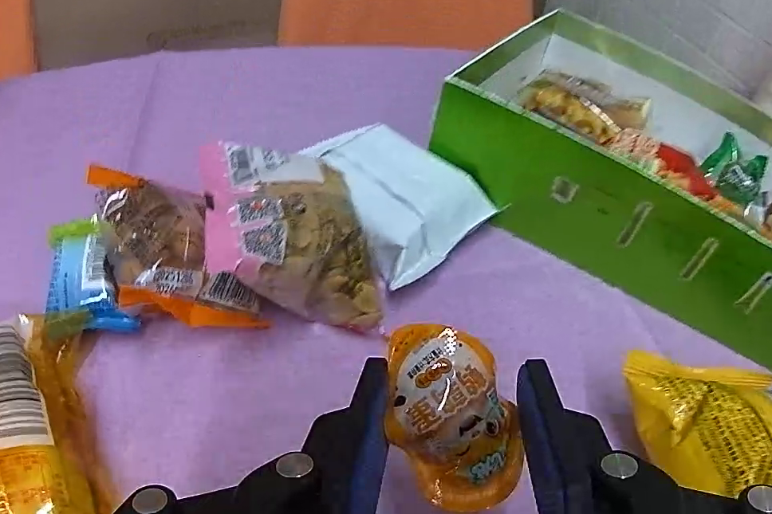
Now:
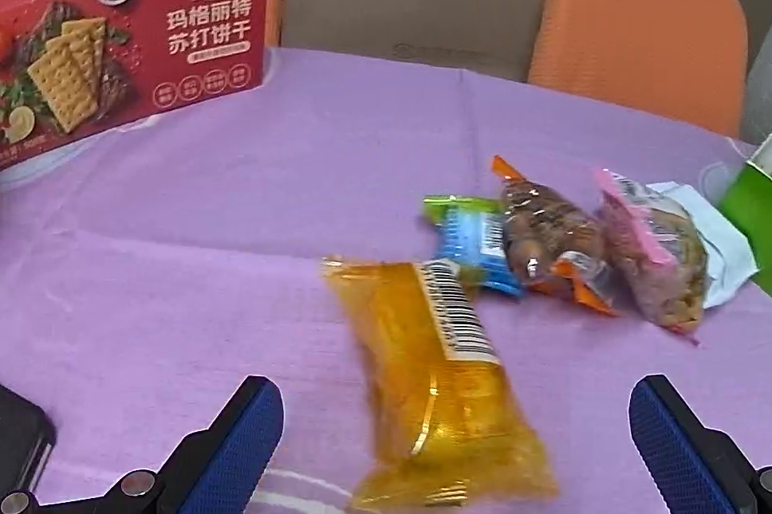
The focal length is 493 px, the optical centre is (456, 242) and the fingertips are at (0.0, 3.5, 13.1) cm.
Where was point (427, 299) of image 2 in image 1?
out of view
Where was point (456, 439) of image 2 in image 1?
out of view
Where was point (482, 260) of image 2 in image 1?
[83, 298]
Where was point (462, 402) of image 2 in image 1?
[2, 501]
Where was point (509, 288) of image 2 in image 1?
[120, 322]
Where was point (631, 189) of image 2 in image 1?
[245, 161]
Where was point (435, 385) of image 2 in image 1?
out of view
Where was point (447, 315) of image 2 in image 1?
out of view
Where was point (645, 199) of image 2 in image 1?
[258, 170]
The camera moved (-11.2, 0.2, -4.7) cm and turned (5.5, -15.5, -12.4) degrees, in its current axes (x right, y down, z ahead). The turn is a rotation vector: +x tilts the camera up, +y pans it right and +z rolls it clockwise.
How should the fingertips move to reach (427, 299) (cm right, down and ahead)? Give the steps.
Match in image 1: out of view, so can't triangulate
Depth by eye ≈ 17.1 cm
Right of the camera = (x − centre x) × depth / focal length = (427 − 456) × 17.1 / 493 = -1.0 cm
Down from the camera = (y − centre y) × depth / focal length = (299 − 242) × 17.1 / 493 = 2.0 cm
From the fingertips = (right, down, depth) − fingertips = (-1.0, 2.0, 17.1) − (0.0, 3.5, 13.1) = (-1.0, -1.5, 4.0) cm
Is that point where the fingertips would close? no
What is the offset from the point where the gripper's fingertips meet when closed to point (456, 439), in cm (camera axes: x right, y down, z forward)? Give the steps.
Match in image 1: out of view, so can't triangulate
Depth by eye ≈ 14.1 cm
Right of the camera ≈ 0.0 cm
Down from the camera ≈ 6.0 cm
From the fingertips = (right, down, depth) − fingertips = (0.0, 6.0, 14.1) − (0.0, 3.5, 13.1) = (0.0, 2.5, 1.0) cm
Is that point where the fingertips would close? no
